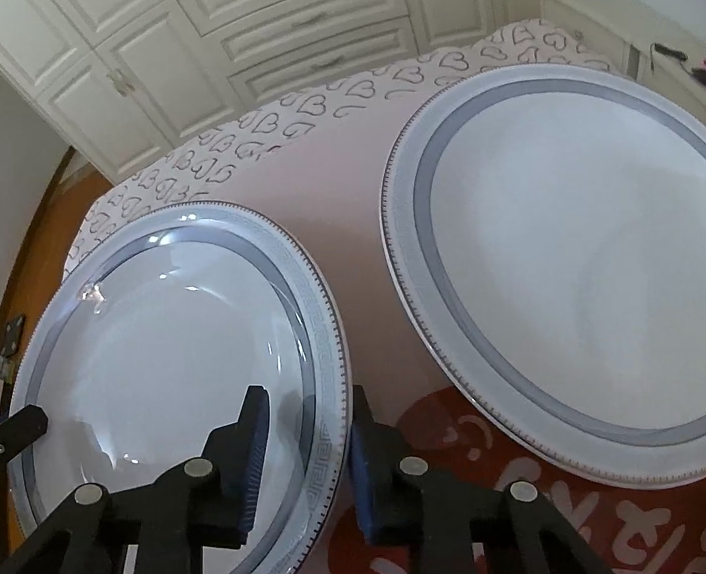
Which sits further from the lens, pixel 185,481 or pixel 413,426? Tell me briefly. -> Pixel 413,426 is farther.
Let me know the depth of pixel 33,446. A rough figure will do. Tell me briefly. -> Estimated at 132 mm.
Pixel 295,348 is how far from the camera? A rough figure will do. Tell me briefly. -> 135 mm from the camera.
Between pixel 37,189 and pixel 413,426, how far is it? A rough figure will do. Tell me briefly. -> approx 3129 mm
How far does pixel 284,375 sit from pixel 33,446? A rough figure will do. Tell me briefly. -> Best guess: 159 mm.
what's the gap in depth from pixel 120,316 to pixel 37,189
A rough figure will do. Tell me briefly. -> Pixel 37,189 is 1792 mm farther back.
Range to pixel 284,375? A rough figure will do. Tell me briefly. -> 134 mm.
